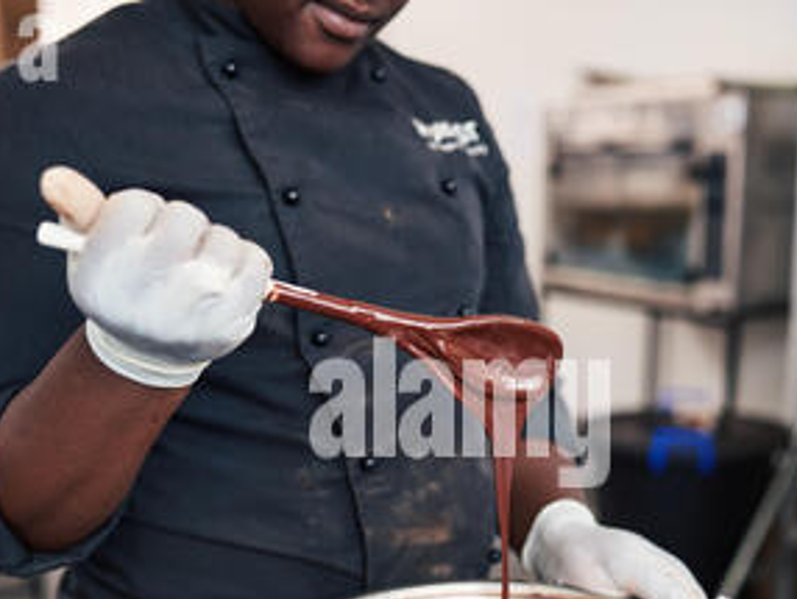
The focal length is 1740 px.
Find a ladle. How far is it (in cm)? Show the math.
Position in the image: (422, 335)
Edges: (43, 196), (550, 380)
Size in the image = sqrt((550 - 43)^2 + (380 - 196)^2) = 539 px
Actual size ≈ 37.5 cm
Distance from the camera = focal length * actual size / size in the image = 1740 * 37.5 / 539 = 121.1 cm
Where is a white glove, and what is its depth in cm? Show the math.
Position in the image: (165, 288)
Edges: (87, 243), (249, 335)
Size in the image = sqrt((249 - 87)^2 + (335 - 243)^2) = 186 px
Actual size ≈ 10.9 cm
Distance from the camera = focal length * actual size / size in the image = 1740 * 10.9 / 186 = 102.0 cm
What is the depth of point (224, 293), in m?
1.031
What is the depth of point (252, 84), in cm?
133.9
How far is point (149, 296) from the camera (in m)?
1.015
